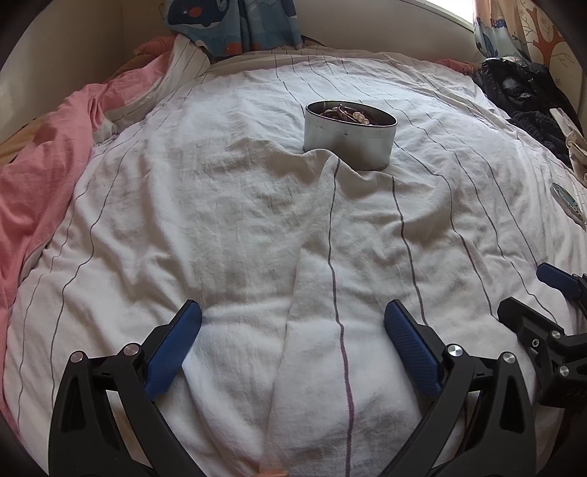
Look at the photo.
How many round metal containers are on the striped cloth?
There is one round metal container on the striped cloth.
Give me the depth of the spot at pixel 306,253.
0.125 metres
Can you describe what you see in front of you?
I see a rumpled white cloth with thin dark stripes spread over a broad surface that looks like a bed, with a round silvery container sitting on it towards the back. Pink fabric lies along the left side, a blue patterned fabric is at the back, and something black is bunched up at the upper right. Black gripper parts with blue pads are at the bottom and right of my view.
What's the depth of the white striped duvet at 228,205 in this frame?
0.155 metres
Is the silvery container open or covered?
It is open at the top, with some brownish contents showing inside.
